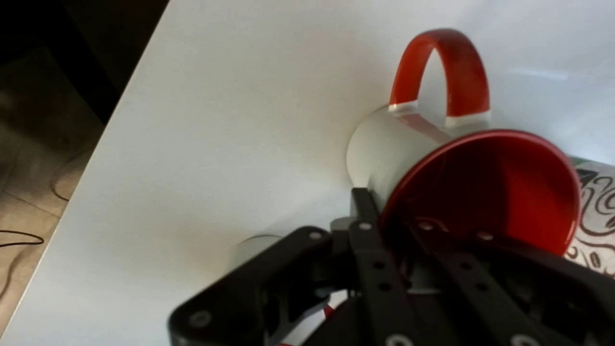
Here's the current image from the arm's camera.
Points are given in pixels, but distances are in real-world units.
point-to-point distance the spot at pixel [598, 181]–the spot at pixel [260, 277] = 23.9cm
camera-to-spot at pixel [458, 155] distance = 21.1cm
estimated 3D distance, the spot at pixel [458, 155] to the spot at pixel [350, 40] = 10.0cm
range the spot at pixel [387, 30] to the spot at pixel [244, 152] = 12.6cm
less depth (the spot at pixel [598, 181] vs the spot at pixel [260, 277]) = The spot at pixel [260, 277]
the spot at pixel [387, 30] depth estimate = 23.0cm
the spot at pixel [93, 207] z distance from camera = 25.6cm
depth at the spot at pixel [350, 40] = 23.0cm
